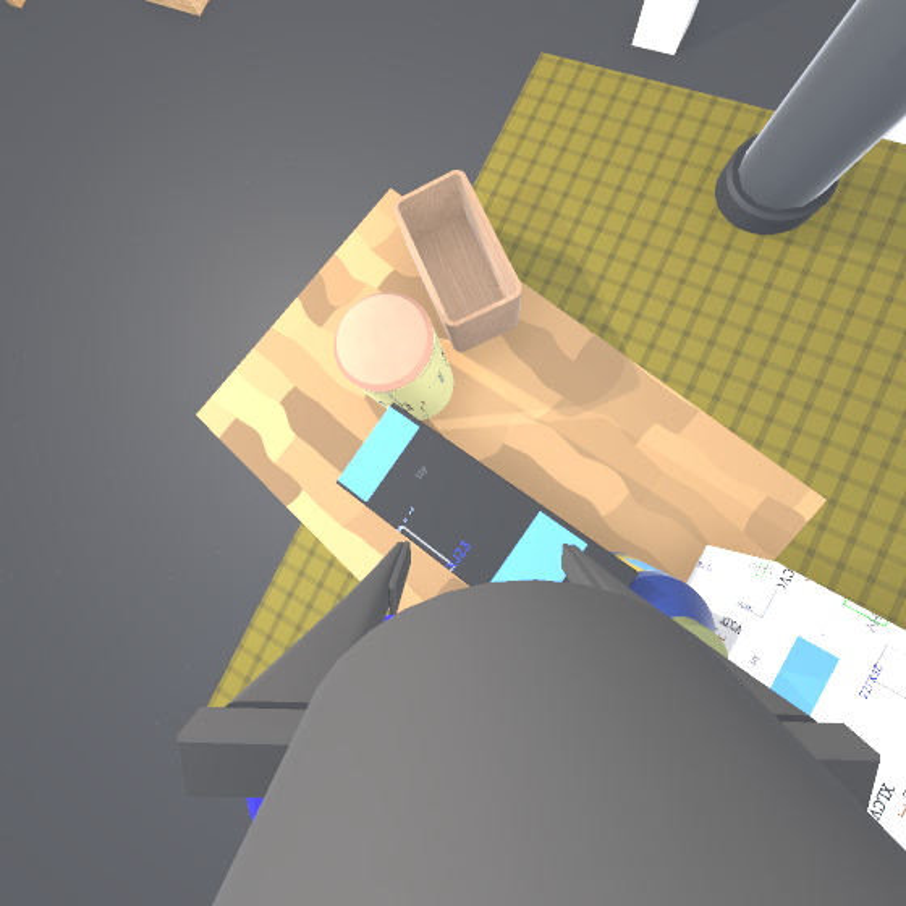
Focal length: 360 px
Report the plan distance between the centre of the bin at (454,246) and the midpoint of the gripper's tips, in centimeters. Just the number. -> 23.7
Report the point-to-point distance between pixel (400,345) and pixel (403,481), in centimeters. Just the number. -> 9.4
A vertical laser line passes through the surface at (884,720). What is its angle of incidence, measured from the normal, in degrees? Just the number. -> 0
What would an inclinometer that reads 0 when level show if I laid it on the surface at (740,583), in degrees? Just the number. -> 90
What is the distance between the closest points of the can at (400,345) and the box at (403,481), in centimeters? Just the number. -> 1.1
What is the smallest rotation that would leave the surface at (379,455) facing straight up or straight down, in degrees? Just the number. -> 0
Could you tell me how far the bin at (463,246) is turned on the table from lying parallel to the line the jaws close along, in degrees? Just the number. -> 66
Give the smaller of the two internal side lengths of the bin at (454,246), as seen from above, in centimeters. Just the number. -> 6.2
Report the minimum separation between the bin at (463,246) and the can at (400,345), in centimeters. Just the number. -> 1.5
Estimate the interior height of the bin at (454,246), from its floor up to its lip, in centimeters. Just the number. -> 5.1
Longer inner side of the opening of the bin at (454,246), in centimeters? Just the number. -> 12.7
